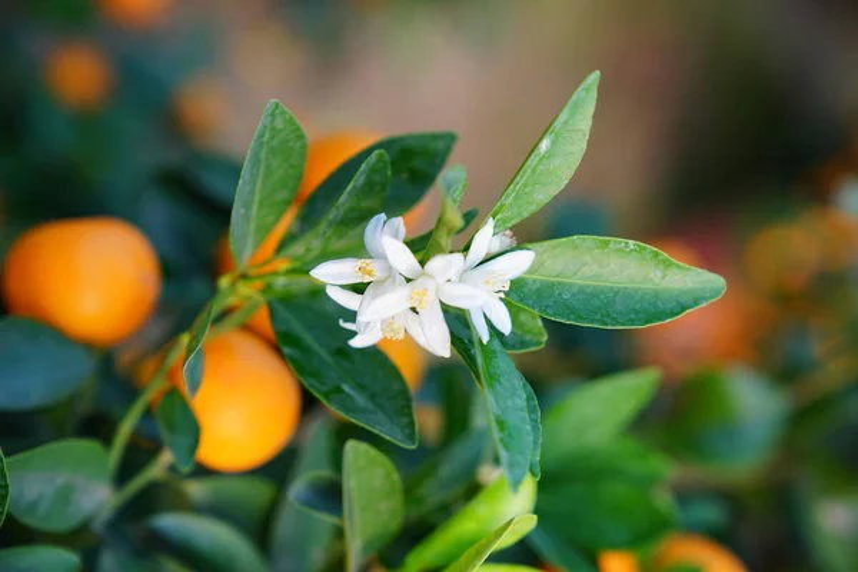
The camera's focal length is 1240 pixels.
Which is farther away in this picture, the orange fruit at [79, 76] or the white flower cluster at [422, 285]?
the orange fruit
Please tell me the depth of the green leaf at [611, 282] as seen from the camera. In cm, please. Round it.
27 centimetres
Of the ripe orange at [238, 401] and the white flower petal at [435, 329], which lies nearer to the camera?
the white flower petal
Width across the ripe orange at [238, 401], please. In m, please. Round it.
0.03 metres
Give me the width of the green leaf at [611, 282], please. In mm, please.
19 millimetres
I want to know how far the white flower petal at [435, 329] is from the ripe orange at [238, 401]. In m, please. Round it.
0.08 metres
